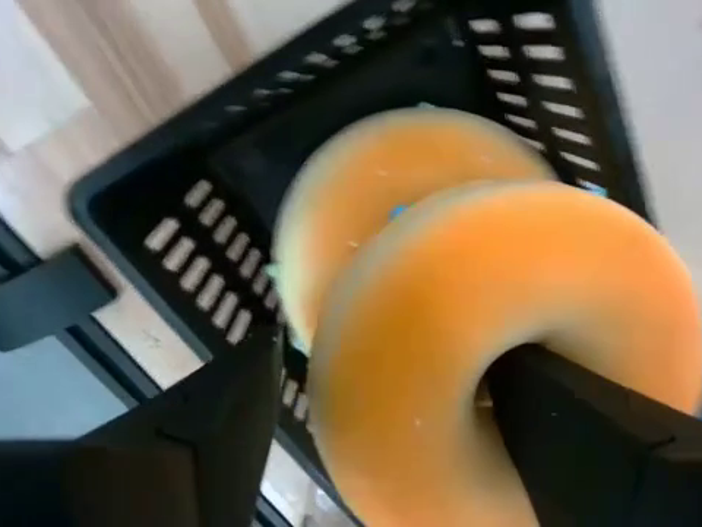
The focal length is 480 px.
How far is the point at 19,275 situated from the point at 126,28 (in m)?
0.094

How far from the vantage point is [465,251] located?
0.266 feet

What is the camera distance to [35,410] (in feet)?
0.701

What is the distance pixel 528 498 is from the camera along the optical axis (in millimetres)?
92

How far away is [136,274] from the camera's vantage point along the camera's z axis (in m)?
0.110

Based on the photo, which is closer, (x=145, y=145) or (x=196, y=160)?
(x=145, y=145)

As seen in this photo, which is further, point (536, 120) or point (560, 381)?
point (536, 120)

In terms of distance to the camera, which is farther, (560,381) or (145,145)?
(145,145)

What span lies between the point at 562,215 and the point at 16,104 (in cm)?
15.8

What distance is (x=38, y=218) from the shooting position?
0.532ft

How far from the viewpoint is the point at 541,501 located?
83mm

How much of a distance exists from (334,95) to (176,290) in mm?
73

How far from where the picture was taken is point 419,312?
0.267 feet

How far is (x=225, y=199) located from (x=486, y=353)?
0.099 m

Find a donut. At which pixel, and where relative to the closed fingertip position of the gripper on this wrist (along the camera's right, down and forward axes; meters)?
(516, 322), offset (0.021, -0.009, -0.025)

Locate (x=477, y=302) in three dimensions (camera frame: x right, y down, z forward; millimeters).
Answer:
(22, 7, 82)

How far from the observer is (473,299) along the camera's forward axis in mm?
82

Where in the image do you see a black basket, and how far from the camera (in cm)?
(149,220), 11.7 cm

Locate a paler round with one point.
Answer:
(341, 220)

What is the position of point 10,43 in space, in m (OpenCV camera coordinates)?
(-0.099, -0.064, 0.135)
